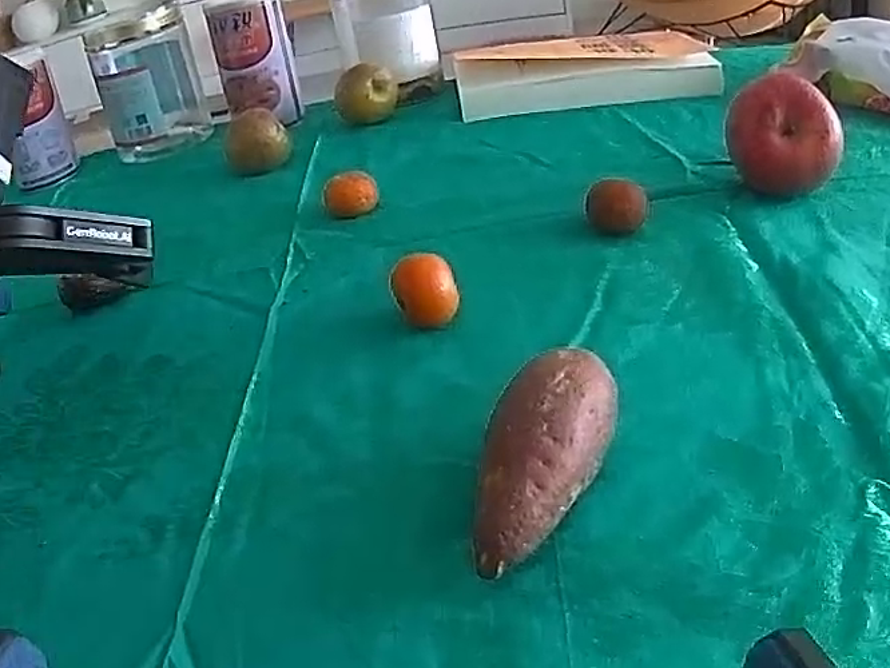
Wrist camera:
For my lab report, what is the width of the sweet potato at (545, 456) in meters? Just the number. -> 0.035
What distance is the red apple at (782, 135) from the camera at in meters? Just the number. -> 0.384
